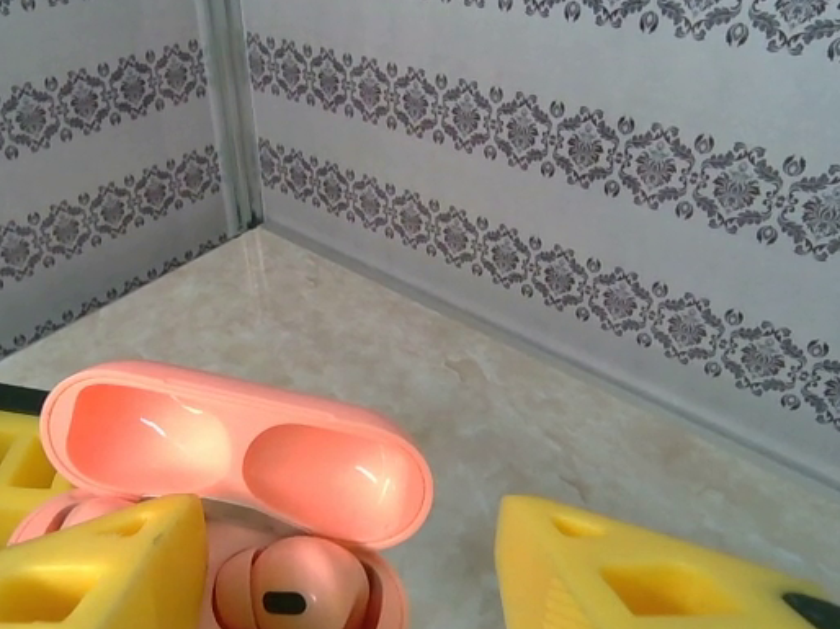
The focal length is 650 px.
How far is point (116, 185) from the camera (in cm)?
75.8
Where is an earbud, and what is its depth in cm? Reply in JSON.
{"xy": [293, 595], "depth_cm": 8.8}
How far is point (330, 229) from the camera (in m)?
0.822
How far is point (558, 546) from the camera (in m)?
0.073
